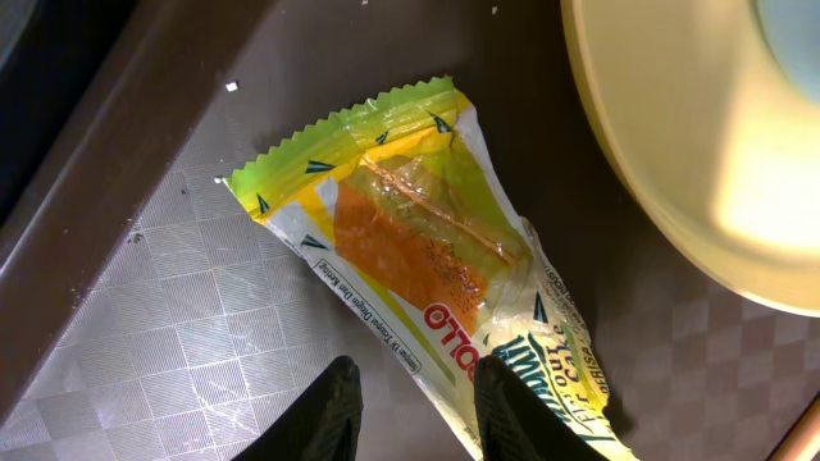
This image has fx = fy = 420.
(1) Operator question: how far should I jog the arm left/right and up/down to center on the wrapper at pixel [374, 191], in centimeters? Return JSON. Use signs: + is right and up.
Solution: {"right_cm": -0.8, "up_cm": 3.8}
(2) Distance the end effector must still advance to draw even with the wrapper at pixel [374, 191], in centimeters? Return JSON.
Solution: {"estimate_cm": 2.0}
